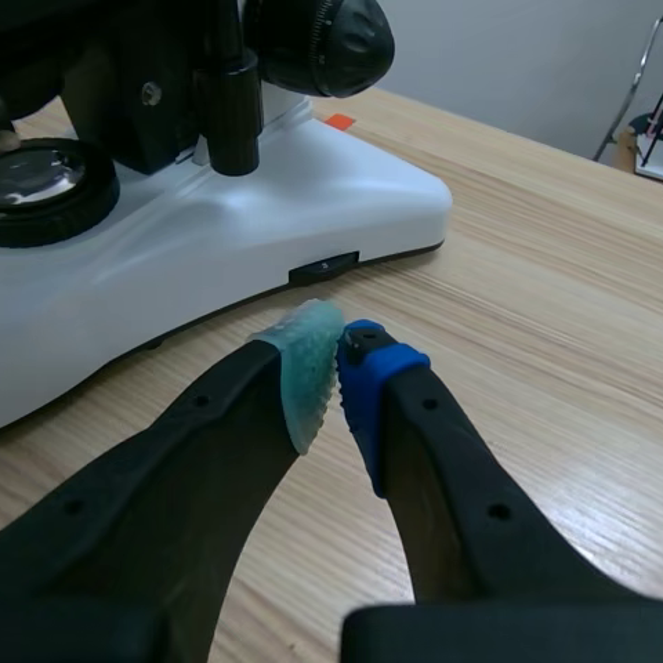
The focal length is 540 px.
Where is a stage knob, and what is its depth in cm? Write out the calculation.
Position in the image: (232, 118)
Edges: (195, 88), (260, 88)
Size in the image = 260 - 195 = 65 px
True size ≈ 2.5 cm
Distance from the camera = focal length × true size / size in the image = 540 × 2.5 / 65 = 20.8 cm
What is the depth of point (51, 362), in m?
0.225
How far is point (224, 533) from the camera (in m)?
0.091
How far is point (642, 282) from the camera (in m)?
0.347
